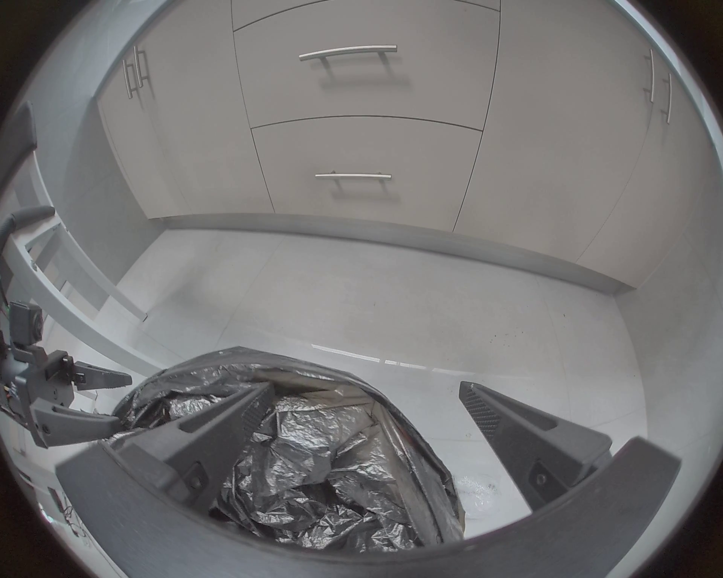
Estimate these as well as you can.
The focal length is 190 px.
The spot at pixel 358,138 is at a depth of 30.6 cm.
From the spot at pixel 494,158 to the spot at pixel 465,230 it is 17.0 cm.
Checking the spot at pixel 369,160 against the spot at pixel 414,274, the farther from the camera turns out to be the spot at pixel 414,274.
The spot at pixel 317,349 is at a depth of 36.8 cm.
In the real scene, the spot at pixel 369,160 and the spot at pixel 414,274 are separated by 28.8 cm, point to point.
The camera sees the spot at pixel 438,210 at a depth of 38.5 cm.
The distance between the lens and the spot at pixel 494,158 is 26.9 cm.
